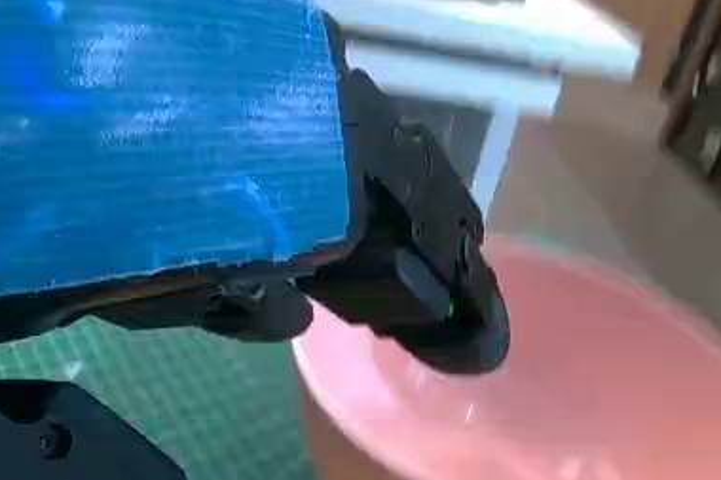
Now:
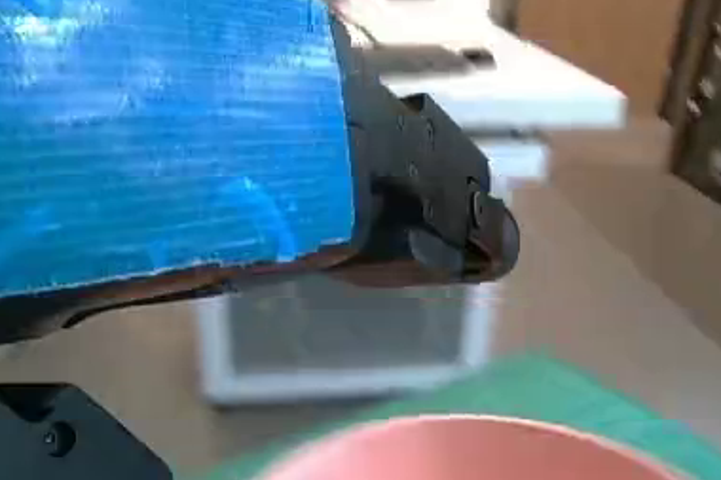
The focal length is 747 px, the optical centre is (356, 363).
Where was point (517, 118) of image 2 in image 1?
[536, 51]
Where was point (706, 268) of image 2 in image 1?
[680, 244]
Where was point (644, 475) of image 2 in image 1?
[632, 304]
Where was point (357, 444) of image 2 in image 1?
hidden
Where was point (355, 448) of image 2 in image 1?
hidden
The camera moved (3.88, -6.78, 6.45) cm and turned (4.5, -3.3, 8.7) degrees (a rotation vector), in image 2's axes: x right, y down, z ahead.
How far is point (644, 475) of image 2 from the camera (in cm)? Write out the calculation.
Same point in image 1: (632, 304)
Lens distortion: small
Without the rotation = (632, 304) rotated by (-4.5, 3.3, -8.7) degrees = (672, 317)
Disparity in y = 317 − 475 = -158 px
Pixels from centre = 317 − 363 = -46 px
Depth = (focal length × move down − pixels from centre × move ahead) / disparity = (747 × (-6.78) − (-46) × 6.45) / (-158) = (-5064.66 − (-296.7)) / (-158) = -4767.96 / (-158) = 30.2 cm
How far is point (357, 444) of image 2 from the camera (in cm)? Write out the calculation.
Same point in image 1: hidden, so can't triangulate
Depth by eye ≈ 30.5 cm
